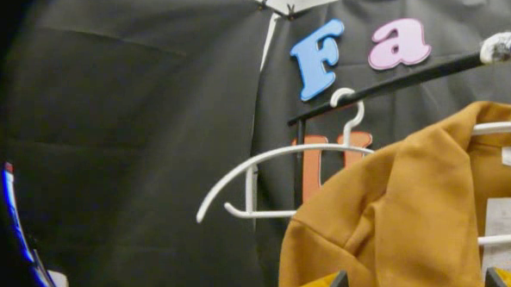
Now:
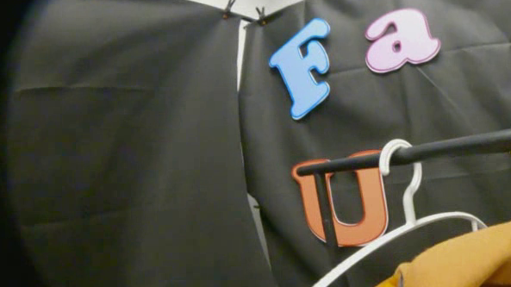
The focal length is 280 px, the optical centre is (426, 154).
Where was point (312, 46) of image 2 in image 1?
[327, 41]
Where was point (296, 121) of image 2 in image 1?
[304, 101]
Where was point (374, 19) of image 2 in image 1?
[381, 25]
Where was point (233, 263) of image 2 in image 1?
[222, 213]
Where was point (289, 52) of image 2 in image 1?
[308, 44]
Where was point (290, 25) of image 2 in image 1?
[313, 22]
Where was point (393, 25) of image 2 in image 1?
[395, 31]
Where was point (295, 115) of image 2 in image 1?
[303, 96]
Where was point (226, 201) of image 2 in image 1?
[229, 160]
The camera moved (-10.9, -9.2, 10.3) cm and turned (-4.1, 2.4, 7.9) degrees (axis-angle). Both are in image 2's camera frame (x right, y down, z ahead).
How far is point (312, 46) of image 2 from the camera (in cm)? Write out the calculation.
Same point in image 1: (327, 41)
Lens distortion: too large to triangulate
Estimated depth ≈ 71.1 cm
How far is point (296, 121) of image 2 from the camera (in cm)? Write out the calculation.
Same point in image 1: (304, 101)
Lens distortion: too large to triangulate
Estimated depth ≈ 73.3 cm
